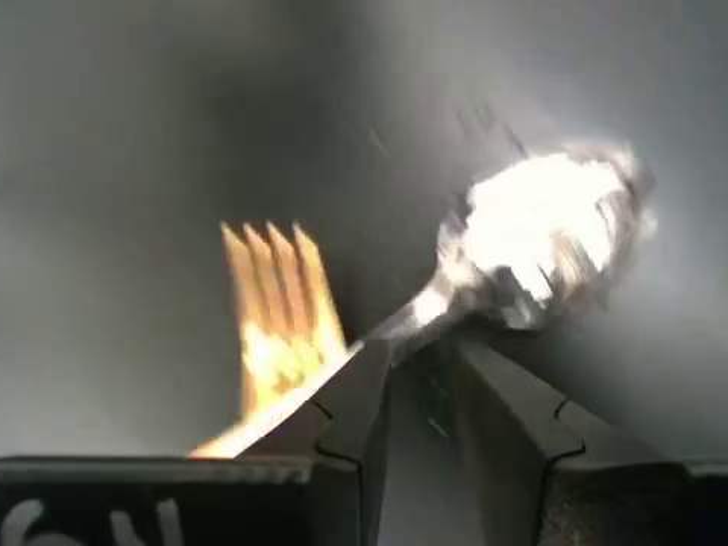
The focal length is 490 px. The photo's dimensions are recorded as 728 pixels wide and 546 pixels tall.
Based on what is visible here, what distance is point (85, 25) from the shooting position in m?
0.16

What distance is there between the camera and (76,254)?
157 mm

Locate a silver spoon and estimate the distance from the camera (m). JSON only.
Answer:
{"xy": [549, 228], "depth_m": 0.114}

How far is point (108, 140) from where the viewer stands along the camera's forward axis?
0.509 feet

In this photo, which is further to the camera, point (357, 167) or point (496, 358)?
point (357, 167)

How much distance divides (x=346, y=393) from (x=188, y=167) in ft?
0.32

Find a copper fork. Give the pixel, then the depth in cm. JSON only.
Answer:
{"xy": [279, 305], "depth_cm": 13.3}

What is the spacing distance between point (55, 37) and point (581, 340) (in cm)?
18.5

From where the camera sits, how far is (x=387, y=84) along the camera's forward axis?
131mm

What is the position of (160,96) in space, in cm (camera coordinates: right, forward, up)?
(-6.2, 15.1, 5.4)

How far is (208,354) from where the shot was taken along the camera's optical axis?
0.14 metres

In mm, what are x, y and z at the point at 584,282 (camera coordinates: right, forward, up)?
(50, 111, -2)

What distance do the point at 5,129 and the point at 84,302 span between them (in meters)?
0.07

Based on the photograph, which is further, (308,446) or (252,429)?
(252,429)

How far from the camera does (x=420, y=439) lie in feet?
0.39

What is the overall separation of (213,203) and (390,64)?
0.207 ft

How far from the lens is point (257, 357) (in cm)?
13.5

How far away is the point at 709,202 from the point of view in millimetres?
109
